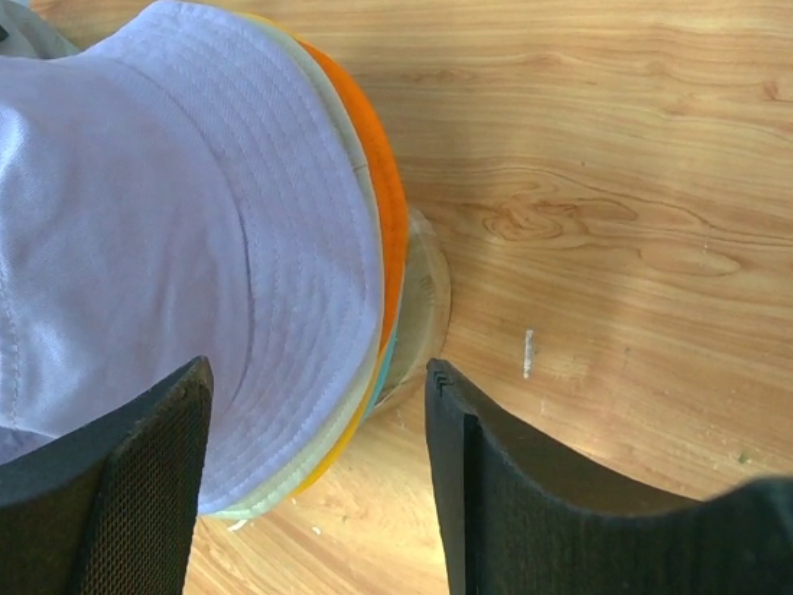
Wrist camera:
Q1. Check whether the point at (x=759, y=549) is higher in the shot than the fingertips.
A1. No.

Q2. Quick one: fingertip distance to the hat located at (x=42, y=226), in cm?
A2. 9.2 cm.

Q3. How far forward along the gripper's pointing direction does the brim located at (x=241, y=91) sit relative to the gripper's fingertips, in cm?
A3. 12.7 cm.

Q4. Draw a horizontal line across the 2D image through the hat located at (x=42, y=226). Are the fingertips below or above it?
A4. Below.

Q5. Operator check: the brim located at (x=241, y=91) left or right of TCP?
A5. Left.

